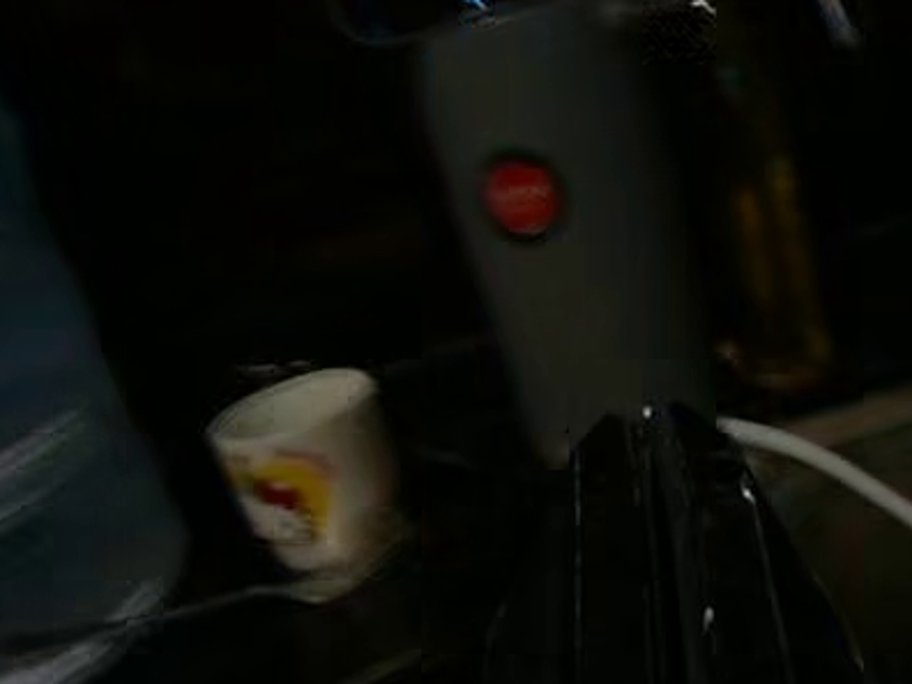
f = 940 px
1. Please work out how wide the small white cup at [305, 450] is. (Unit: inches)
Approximately 3.1 inches.
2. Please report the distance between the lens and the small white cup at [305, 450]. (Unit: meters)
Close to 0.463 meters.
